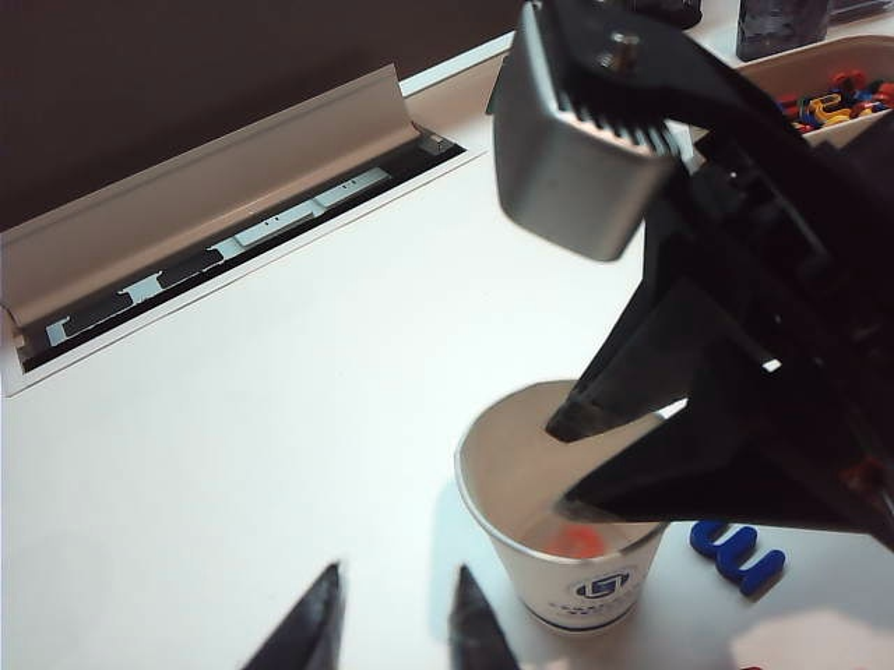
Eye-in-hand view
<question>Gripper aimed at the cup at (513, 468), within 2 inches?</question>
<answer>no</answer>
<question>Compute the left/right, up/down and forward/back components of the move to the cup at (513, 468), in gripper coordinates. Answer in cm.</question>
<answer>right: 2.9, down: 8.8, forward: 13.0</answer>
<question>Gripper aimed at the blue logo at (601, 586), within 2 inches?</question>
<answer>no</answer>
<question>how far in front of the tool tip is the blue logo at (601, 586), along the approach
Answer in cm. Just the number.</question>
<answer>7.5</answer>
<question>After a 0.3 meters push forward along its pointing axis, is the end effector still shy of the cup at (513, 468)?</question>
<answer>no</answer>
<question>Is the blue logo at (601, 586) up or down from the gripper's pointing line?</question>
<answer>down</answer>
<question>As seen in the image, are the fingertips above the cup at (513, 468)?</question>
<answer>no</answer>
